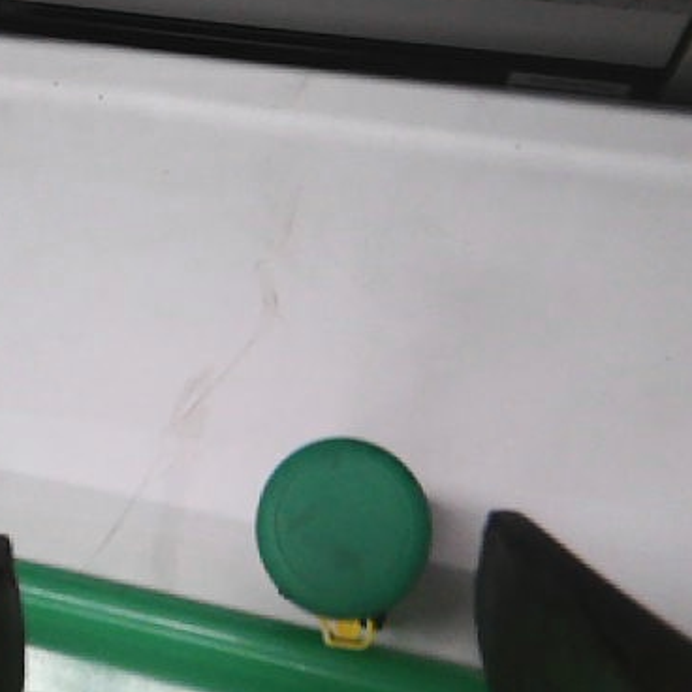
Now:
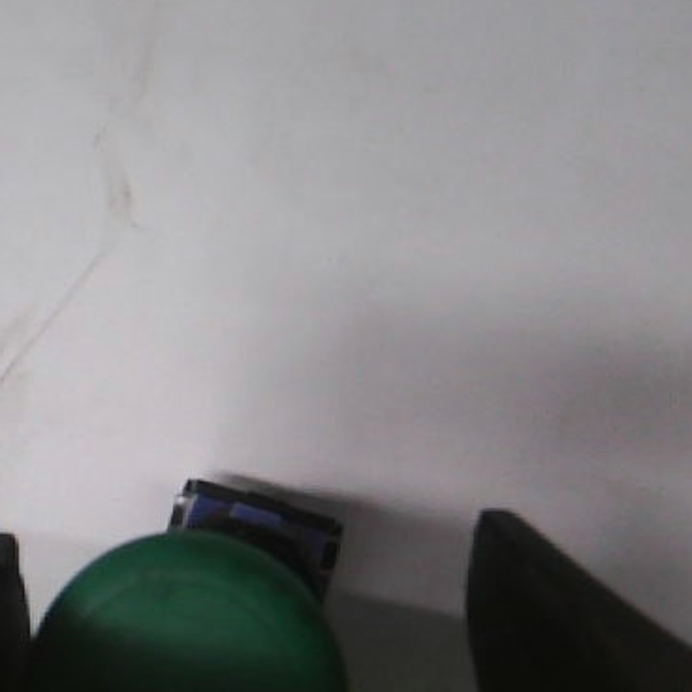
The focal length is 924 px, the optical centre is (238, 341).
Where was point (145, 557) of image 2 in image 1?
[324, 444]
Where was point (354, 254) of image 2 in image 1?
[420, 339]
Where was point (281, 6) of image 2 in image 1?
[374, 191]
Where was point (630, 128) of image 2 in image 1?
[594, 269]
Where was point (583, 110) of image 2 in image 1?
[564, 257]
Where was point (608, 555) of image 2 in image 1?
[588, 534]
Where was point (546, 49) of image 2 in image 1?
[539, 221]
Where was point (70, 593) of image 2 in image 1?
[283, 464]
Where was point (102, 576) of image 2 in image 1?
[301, 454]
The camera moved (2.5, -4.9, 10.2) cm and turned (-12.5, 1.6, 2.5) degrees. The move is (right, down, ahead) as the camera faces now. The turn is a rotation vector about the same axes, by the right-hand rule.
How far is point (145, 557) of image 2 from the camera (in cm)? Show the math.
Match in image 1: (324, 444)
Lens distortion: small
Corrected for the turn = (324, 444) rotated by (12.5, -1.6, -2.5) degrees = (298, 238)
Disparity in y = 238 - 557 = -319 px
Pixels from centre = 238 - 341 = -103 px
Depth = (focal length × move down - pixels from centre × move ahead) / disparity = (924 × (-4.9) - (-103) × 10.2) / (-319) = (-4527.6 - (-1050.6)) / (-319) = -3477 / (-319) = 10.9 cm
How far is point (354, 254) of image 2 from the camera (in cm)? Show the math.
Match in image 1: (420, 339)
Lens distortion: small
Corrected for the turn = (420, 339) rotated by (12.5, -1.6, -2.5) degrees = (393, 127)
Disparity in y = 127 - 254 = -127 px
Pixels from centre = 127 - 341 = -214 px
Depth = (focal length × move down - pixels from centre × move ahead) / disparity = (924 × (-4.9) - (-214) × 10.2) / (-127) = (-4527.6 - (-2182.8)) / (-127) = -2344.8 / (-127) = 18.5 cm
